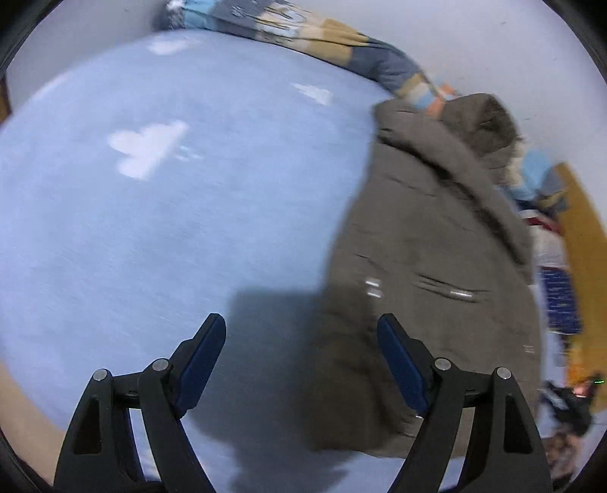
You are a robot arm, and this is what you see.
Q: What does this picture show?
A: It shows a robot gripper above a hooded jacket laid out on a heart-patterned sheet.
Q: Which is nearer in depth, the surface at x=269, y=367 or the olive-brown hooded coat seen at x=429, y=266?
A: surface at x=269, y=367
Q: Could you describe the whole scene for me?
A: A brownish hooded jacket lies spread out on a light blue sheet with white hearts, with patterned fabric bunched up along the far edge. Two dark gripper fingers with blue pads reach in from the bottom, and assorted items are cluttered at the right side.
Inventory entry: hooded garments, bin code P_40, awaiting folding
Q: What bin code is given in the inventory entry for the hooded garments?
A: P_40
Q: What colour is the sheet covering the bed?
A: The sheet is light blue with white heart shapes on it.
